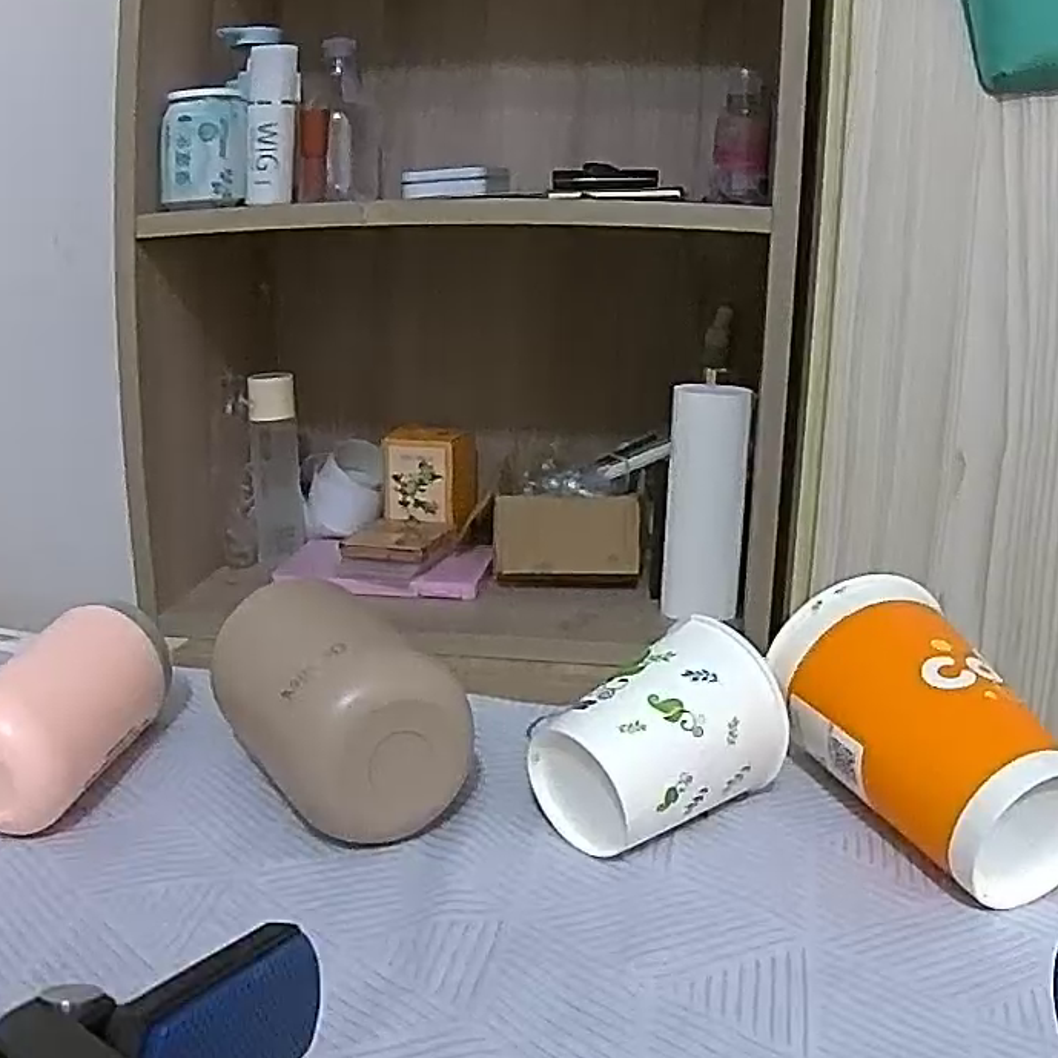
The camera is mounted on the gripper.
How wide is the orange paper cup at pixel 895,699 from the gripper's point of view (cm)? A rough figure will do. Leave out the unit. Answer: 7
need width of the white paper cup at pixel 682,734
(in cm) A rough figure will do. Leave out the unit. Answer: 6
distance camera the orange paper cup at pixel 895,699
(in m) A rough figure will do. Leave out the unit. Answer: 0.42
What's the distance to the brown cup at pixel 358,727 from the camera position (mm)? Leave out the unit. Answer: 381
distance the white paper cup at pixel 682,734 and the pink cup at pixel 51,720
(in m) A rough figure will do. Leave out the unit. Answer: 0.24
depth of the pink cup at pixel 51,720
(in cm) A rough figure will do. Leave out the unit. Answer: 38
